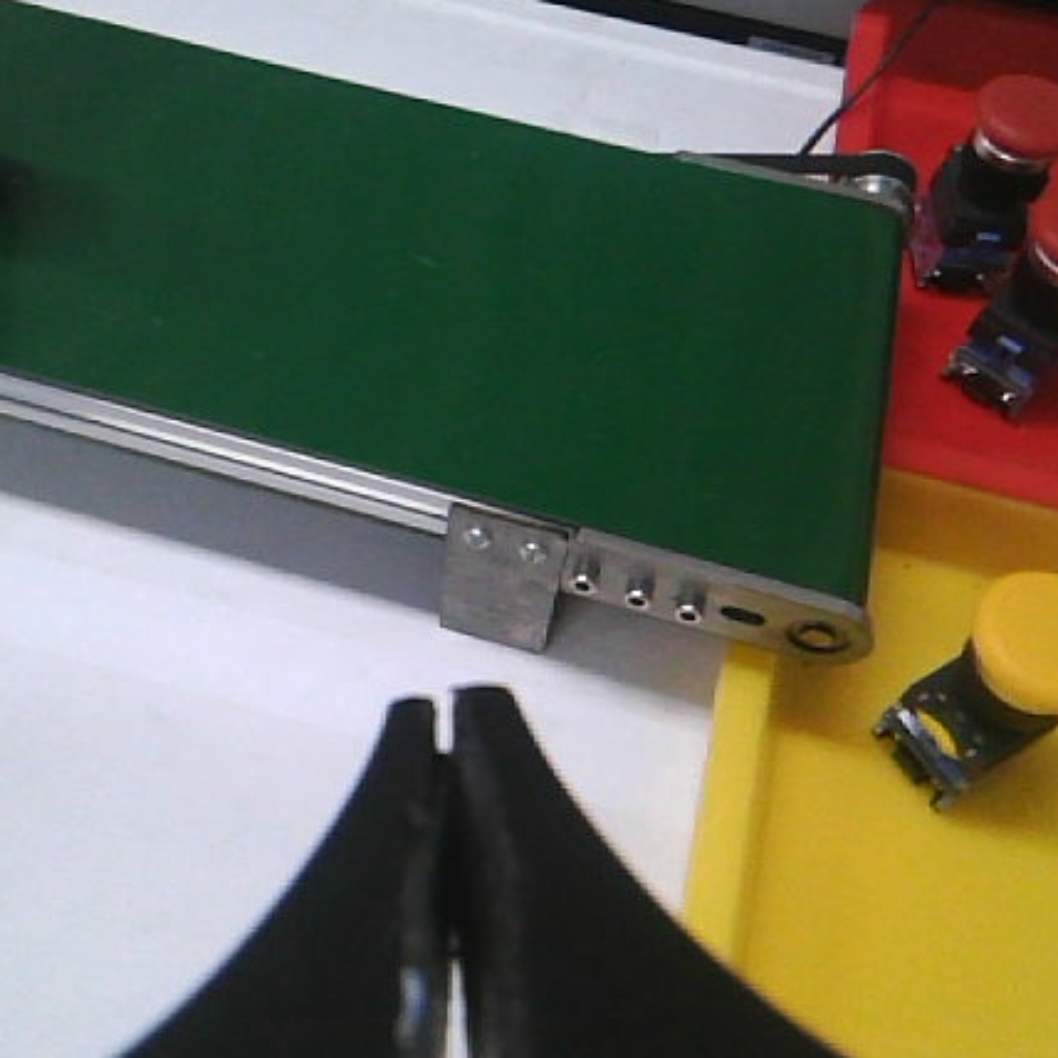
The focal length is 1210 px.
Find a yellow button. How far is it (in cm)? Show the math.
Location: (1049, 643)
Endpoints: (1051, 574), (1051, 713)
Size in pixels = 713 - 574 = 139 px
Actual size ≈ 3.5 cm
Distance from the camera = focal length * actual size / size in pixels = 1210 * 3.5 / 139 = 30.5 cm
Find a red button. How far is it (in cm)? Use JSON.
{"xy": [1032, 119], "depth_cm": 40.8}
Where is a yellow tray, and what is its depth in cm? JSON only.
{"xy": [1044, 928], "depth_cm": 33.4}
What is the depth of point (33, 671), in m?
0.365
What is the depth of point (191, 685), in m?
0.364
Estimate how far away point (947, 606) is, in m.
0.390
